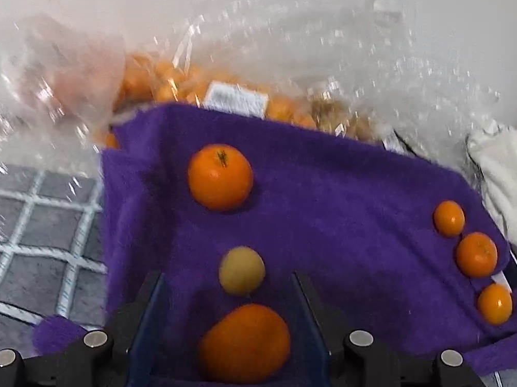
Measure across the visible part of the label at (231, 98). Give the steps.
True span: about 5.9 cm
Opposite edges: (206, 94), (267, 105)
Apparent span = sqrt((267 - 206)^2 + (105 - 94)^2) = 62 px
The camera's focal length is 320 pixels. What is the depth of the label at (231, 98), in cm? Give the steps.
Depth = focal length * true span / apparent span = 320 * 5.9 / 62 = 30.5 cm
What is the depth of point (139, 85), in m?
0.298
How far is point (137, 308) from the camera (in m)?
0.089
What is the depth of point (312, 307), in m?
0.091
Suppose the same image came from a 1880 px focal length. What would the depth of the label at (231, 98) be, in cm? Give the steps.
Depth = focal length * true span / apparent span = 1880 * 5.9 / 62 = 178.9 cm
